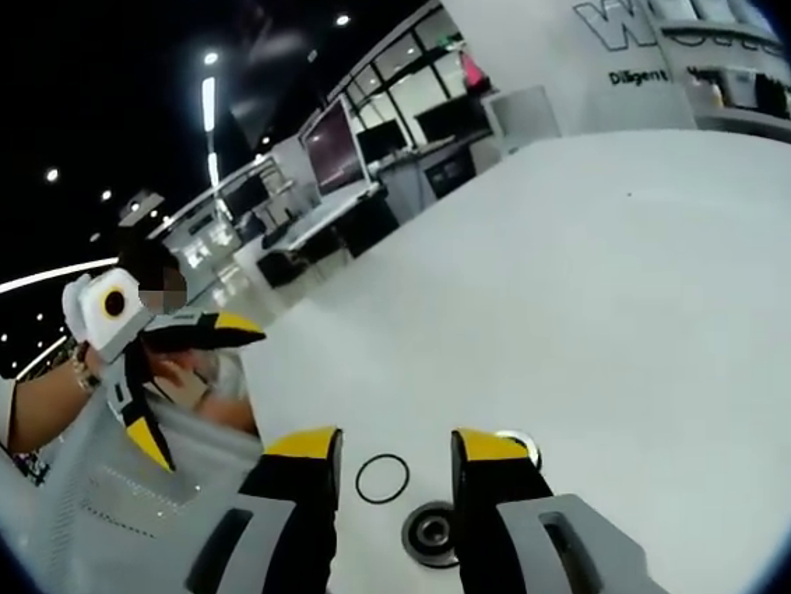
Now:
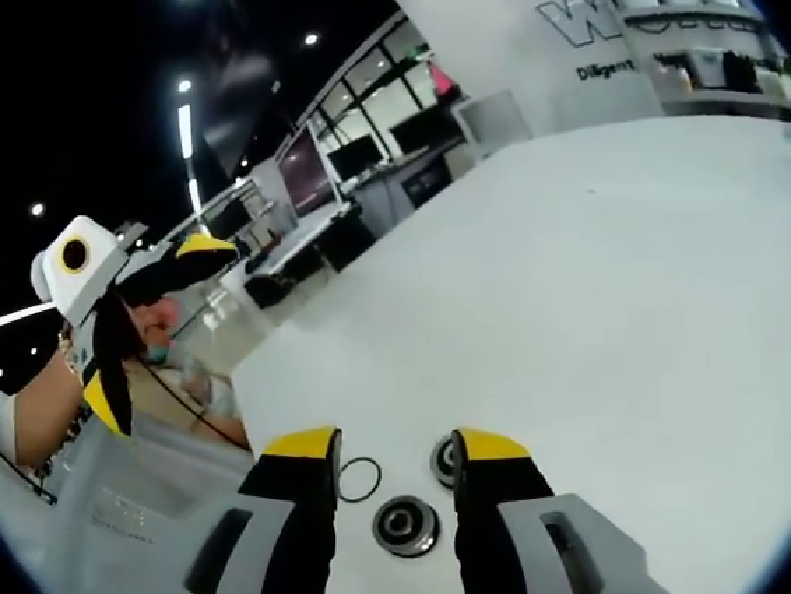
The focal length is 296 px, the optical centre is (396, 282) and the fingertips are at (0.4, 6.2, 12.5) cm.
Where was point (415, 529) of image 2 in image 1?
[450, 538]
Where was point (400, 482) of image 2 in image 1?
[430, 485]
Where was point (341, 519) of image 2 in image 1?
[353, 520]
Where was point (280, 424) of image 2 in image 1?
[291, 413]
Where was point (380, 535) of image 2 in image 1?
[410, 543]
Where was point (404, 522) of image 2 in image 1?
[440, 531]
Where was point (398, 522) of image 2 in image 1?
[433, 530]
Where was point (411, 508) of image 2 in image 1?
[447, 515]
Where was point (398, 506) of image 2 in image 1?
[435, 513]
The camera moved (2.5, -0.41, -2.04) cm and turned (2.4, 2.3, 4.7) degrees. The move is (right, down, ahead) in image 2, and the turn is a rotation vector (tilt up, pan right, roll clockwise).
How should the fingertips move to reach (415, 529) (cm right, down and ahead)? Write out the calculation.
In image 1: (450, 538)
Lens distortion: too large to triangulate
Estimated depth: about 13.1 cm
Right of the camera: about 1.1 cm
Down from the camera: about 14.7 cm
From the fingertips = (right, down, depth) - fingertips = (1.1, 14.7, 13.1) - (0.4, 6.2, 12.5) = (0.7, 8.5, 0.6) cm
Would closing now pinch that exact spot? no
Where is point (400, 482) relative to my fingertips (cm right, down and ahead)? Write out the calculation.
In image 1: (430, 485)
Lens distortion: too large to triangulate
Estimated depth: about 18.5 cm
Right of the camera: about 0.3 cm
Down from the camera: about 15.0 cm
From the fingertips = (right, down, depth) - fingertips = (0.3, 15.0, 18.5) - (0.4, 6.2, 12.5) = (-0.1, 8.8, 6.0) cm
Would closing now pinch that exact spot? no
